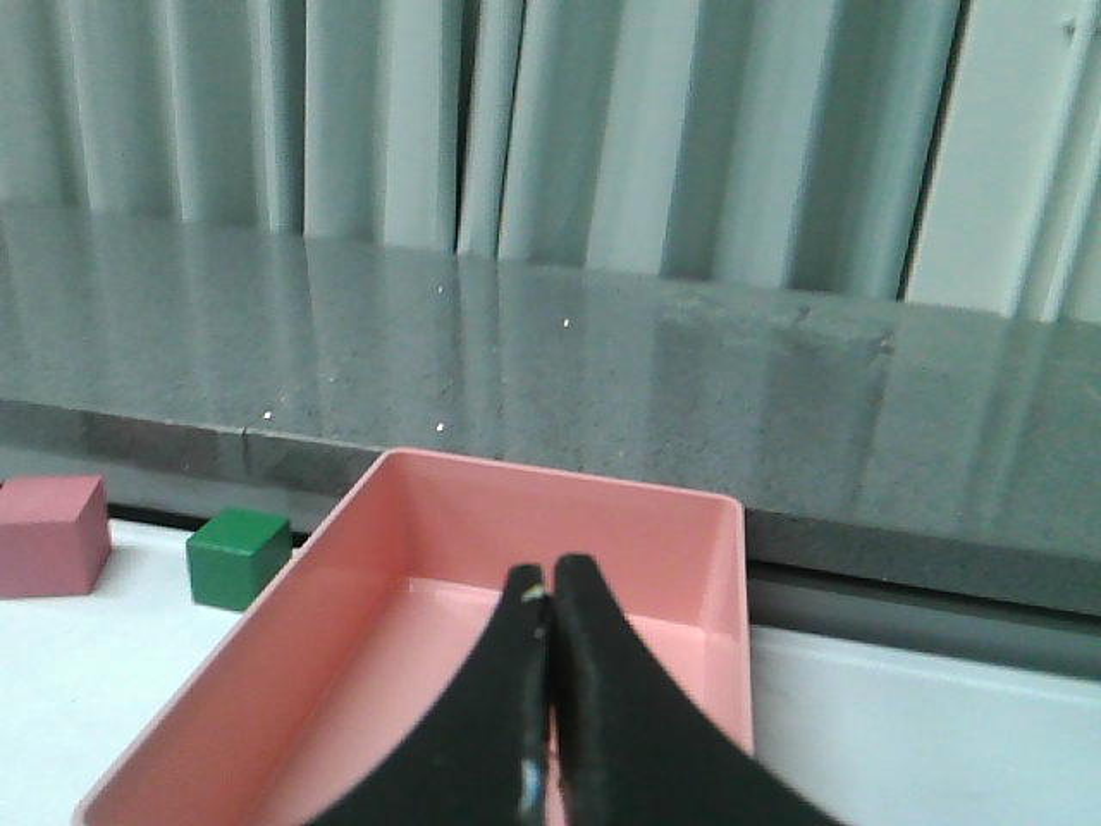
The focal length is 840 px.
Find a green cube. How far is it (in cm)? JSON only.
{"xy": [234, 554], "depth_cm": 54.8}
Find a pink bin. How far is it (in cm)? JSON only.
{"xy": [334, 663], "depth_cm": 50.3}
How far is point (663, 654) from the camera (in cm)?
54.6
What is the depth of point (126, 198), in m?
1.264
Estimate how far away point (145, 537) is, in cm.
62.9
